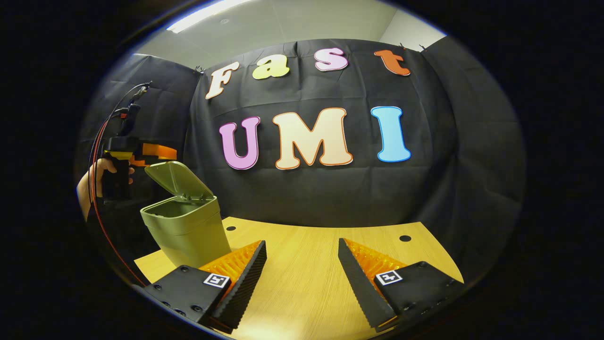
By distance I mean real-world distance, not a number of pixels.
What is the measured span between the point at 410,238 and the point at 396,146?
492 millimetres

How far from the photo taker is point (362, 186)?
668 millimetres

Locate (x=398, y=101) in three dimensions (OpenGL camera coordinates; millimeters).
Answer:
(497, 427, -578)

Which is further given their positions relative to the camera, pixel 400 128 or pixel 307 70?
pixel 307 70

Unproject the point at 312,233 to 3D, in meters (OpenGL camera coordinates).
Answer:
(0.048, -0.322, -0.666)

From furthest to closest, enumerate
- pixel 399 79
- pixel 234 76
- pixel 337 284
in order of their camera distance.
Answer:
pixel 234 76 → pixel 399 79 → pixel 337 284

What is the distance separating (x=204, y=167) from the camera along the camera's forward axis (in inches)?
34.91

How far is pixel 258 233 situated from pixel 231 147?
0.571 meters

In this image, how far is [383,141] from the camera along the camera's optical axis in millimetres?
620

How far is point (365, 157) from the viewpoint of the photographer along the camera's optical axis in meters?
0.651

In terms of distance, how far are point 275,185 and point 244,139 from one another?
0.346 metres

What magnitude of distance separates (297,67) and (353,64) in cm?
33.5

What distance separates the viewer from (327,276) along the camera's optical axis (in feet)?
1.166

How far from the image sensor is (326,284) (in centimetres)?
31.6

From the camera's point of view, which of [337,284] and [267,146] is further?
[267,146]

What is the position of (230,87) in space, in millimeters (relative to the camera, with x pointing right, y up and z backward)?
(-494, 679, -782)

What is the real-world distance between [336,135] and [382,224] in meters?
0.560

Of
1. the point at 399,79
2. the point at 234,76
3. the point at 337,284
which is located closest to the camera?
the point at 337,284

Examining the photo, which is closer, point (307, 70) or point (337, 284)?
point (337, 284)

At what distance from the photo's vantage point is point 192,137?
892 millimetres

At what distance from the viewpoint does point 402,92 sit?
562mm

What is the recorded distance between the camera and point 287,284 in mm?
321

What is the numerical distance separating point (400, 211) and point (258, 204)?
77.0 cm
